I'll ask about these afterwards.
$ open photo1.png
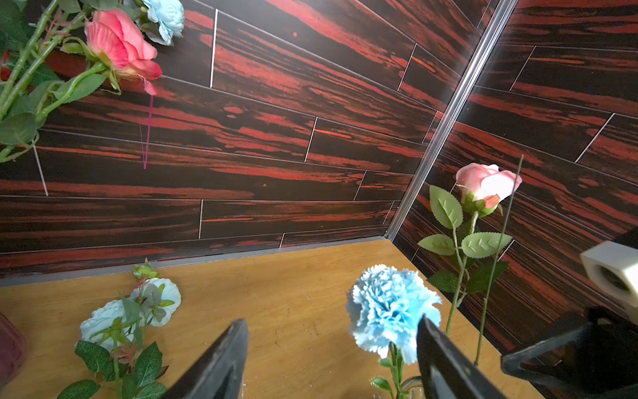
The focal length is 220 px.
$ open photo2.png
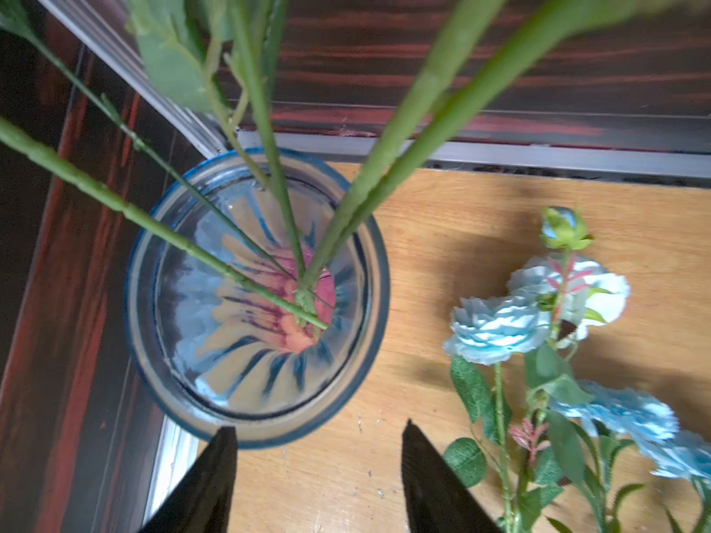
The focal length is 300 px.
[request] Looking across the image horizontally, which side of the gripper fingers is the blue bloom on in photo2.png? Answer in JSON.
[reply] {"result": "right"}
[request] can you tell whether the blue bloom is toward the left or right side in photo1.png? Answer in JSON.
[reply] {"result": "left"}
